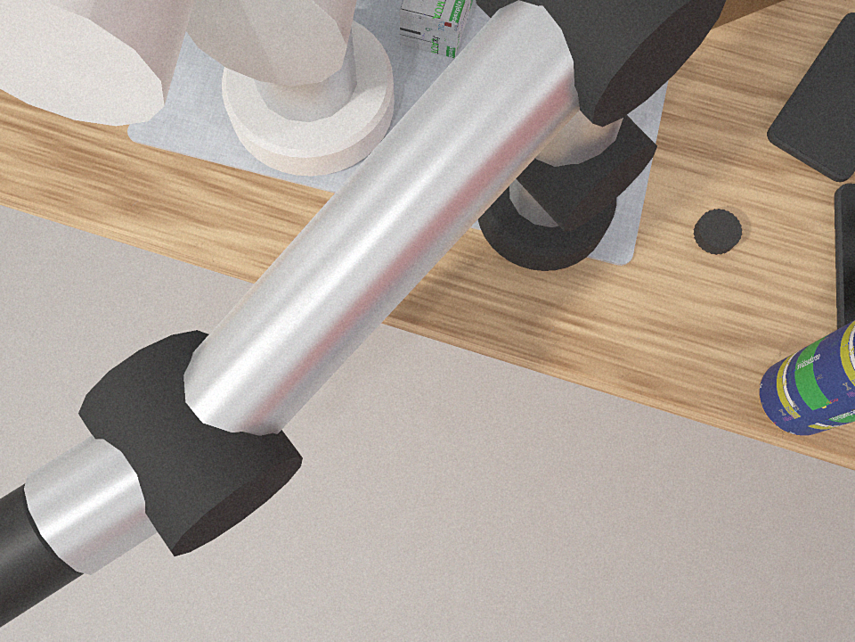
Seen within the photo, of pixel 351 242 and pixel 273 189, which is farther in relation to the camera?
pixel 273 189

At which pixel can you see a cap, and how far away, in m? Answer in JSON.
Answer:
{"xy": [717, 231], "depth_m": 0.555}

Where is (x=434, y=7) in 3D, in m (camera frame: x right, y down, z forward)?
(0.005, -0.231, 0.568)

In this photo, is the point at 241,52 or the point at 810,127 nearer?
the point at 241,52

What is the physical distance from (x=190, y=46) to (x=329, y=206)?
33.8cm

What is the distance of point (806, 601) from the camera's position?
4.109 feet

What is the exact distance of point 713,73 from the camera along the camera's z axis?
0.607 metres

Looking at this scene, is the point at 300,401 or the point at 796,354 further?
the point at 796,354

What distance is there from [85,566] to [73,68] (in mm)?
223

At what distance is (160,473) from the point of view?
1.107ft

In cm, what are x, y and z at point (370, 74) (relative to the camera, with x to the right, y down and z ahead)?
(-4.2, -17.8, 55.7)

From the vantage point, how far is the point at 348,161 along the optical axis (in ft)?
1.843

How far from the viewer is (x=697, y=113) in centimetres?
59.6

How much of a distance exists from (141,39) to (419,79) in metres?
0.306

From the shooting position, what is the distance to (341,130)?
0.543 metres

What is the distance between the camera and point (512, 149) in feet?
1.067

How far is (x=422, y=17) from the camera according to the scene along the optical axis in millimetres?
568

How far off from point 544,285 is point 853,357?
0.673 ft
